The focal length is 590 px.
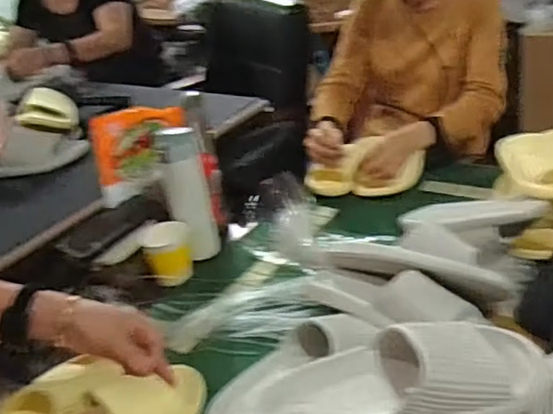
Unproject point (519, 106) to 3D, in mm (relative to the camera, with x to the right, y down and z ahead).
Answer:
(919, -381, 2130)

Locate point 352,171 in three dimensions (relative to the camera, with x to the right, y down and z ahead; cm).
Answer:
(14.2, -6.8, 107.9)

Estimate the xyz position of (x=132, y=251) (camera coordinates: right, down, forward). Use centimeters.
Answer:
(-22.2, 6.7, 93.8)

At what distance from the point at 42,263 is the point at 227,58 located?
90.2 centimetres

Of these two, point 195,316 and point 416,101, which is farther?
point 416,101

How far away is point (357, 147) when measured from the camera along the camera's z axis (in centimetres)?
107.5

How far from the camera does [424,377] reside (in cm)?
49.4

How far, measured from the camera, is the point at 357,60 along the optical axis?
4.353 feet

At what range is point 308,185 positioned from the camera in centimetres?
110.8

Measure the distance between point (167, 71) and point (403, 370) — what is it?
167.2 cm

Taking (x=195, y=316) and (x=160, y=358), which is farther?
(x=195, y=316)

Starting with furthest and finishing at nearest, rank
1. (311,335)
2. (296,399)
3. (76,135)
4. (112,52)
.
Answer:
(112,52) > (76,135) > (311,335) > (296,399)

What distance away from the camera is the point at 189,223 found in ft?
3.13

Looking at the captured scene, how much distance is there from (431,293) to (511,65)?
165.2 centimetres

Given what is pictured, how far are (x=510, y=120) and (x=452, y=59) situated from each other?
112.4 centimetres

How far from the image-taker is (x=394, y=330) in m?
0.54

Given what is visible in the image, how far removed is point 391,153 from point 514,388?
0.58m

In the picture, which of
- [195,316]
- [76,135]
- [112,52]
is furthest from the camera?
[112,52]

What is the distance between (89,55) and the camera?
1.70m

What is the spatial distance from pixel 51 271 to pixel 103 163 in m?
0.19

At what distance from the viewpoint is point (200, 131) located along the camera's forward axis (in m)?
1.07

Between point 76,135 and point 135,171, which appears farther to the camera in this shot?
point 76,135

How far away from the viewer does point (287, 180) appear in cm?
99.9
